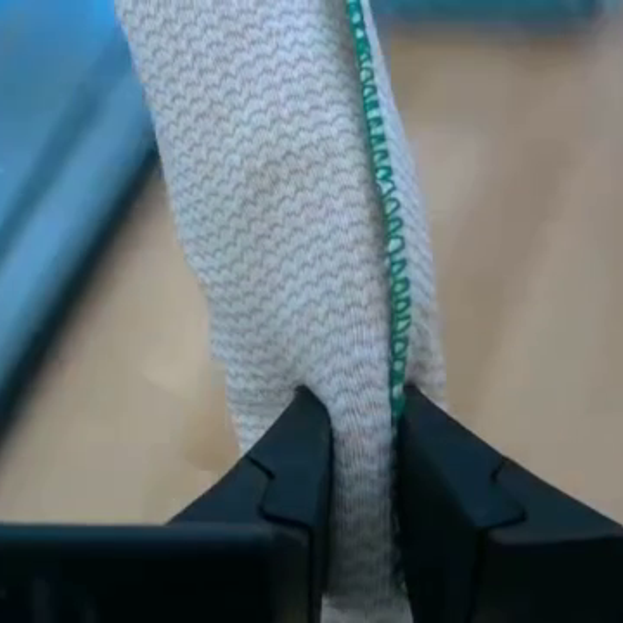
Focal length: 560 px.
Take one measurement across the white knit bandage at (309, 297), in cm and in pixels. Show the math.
Physical span ≈ 4.4 cm
Endpoints: (211, 325), (431, 264)
Apparent span = sqrt((431 - 211)^2 + (325 - 264)^2) = 228 px
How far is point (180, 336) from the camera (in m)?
0.323
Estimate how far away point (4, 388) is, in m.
0.335
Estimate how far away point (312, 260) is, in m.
0.096
